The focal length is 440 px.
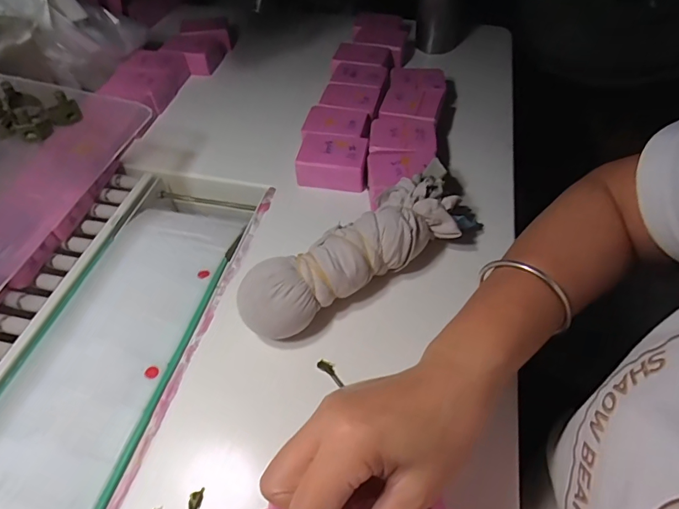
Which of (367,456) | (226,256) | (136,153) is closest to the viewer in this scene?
(367,456)

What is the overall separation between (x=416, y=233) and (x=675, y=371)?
0.207 meters

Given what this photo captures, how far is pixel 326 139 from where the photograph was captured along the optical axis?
484 mm

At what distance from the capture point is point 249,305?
0.335 metres

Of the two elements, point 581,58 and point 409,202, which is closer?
point 409,202

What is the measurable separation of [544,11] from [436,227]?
652 millimetres

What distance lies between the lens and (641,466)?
0.681 ft

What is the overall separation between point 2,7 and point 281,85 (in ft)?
1.140

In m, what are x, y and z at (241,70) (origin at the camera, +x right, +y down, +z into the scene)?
(-0.151, -0.284, 0.673)

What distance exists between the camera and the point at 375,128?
0.490 m

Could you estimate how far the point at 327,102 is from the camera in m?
0.527

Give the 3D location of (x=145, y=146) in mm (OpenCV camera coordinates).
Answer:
(-240, -133, 539)

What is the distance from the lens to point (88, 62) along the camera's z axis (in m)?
0.520

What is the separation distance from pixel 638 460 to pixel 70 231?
483 mm

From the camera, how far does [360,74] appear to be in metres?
0.564

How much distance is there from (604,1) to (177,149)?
2.617 feet

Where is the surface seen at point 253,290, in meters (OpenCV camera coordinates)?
(-0.066, 0.027, 0.336)

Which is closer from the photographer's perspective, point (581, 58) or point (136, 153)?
point (136, 153)

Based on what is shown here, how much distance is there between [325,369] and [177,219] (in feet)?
0.742

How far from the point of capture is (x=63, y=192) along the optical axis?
447 mm

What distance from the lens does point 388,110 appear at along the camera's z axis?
0.504 metres

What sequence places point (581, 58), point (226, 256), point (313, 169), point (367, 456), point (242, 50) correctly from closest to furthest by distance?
point (367, 456)
point (226, 256)
point (313, 169)
point (242, 50)
point (581, 58)
